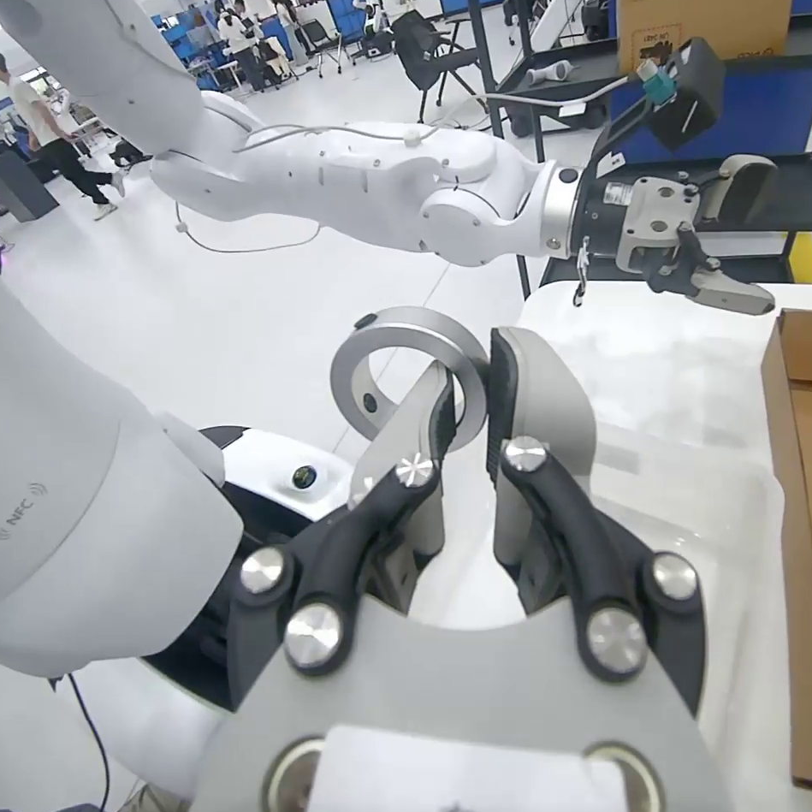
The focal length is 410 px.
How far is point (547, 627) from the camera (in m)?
0.06
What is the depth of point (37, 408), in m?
0.24
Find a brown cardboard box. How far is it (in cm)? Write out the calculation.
Location: (738, 6)
Opposite edges: (617, 23), (791, 1)
Apparent span = √((791 - 617)² + (23 - 1)²) = 175 px
Actual span ≈ 29.7 cm
Distance from the camera = focal length · actual span / apparent span = 410 · 29.7 / 175 = 69.6 cm
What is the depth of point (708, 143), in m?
1.27
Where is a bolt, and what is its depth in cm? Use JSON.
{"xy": [616, 637], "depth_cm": 5.6}
